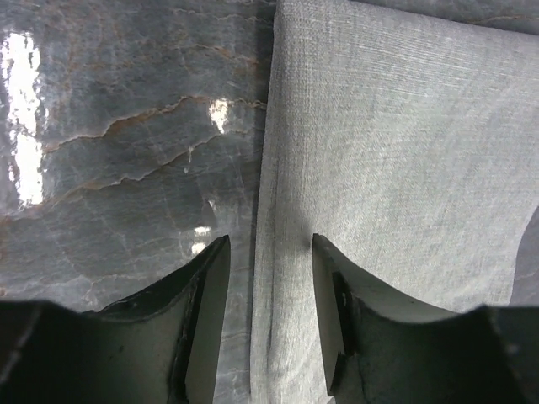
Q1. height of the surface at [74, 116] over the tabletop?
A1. It's 0.0cm up.

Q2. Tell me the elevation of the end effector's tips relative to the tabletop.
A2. The tips are 2.3cm up.

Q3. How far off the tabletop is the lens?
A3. The camera is at 13.6cm.

